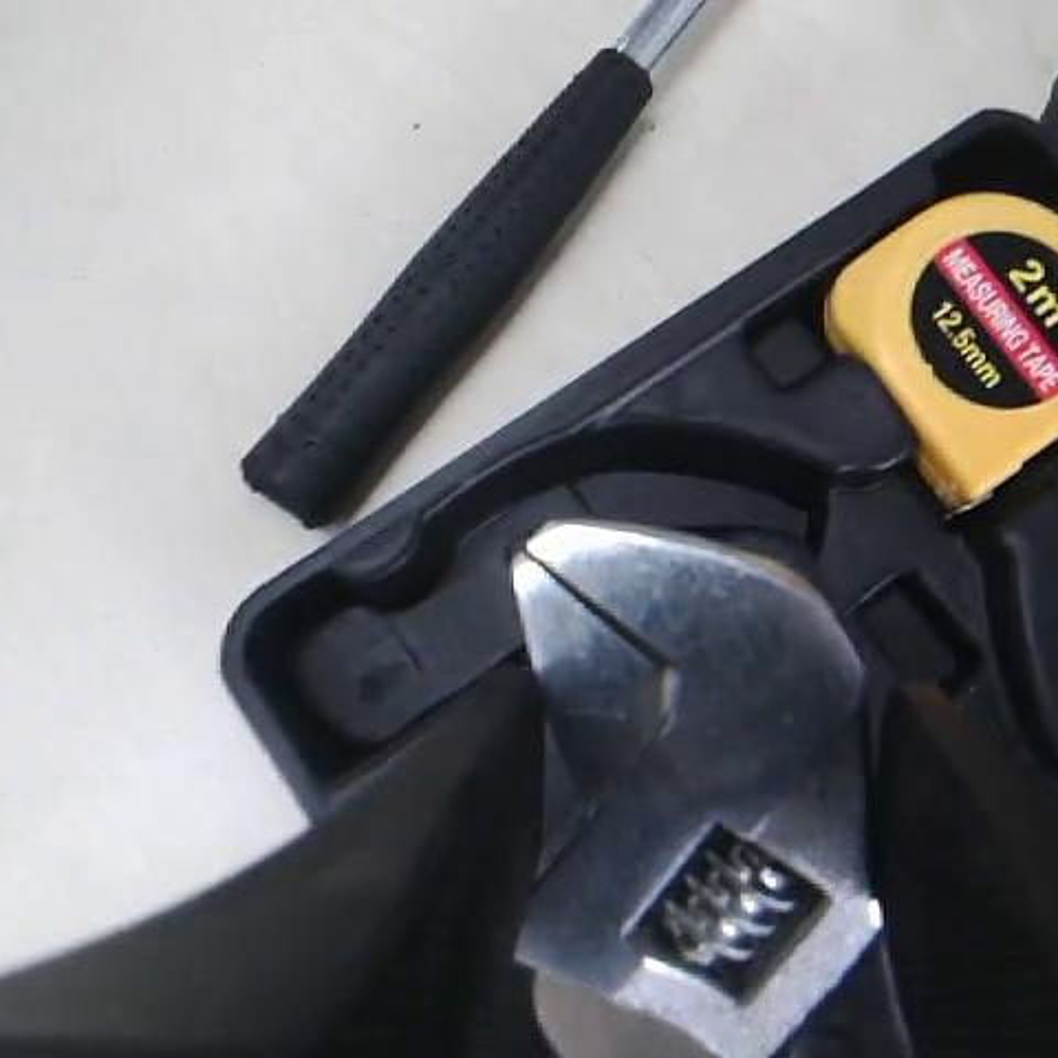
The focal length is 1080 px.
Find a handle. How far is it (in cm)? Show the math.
Location: (338, 430)
Edges: (276, 503), (642, 70)
Size in pixels = sqrt((642 - 276)^2 + (503 - 70)^2) = 567 px
True size: about 13.5 cm
Distance from the camera = focal length * true size / size in pixels = 1080 * 13.5 / 567 = 25.7 cm
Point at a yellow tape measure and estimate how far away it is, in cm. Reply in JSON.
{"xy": [988, 318], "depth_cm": 24.6}
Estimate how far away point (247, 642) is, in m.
0.214
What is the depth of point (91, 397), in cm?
24.7
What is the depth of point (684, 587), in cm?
12.0
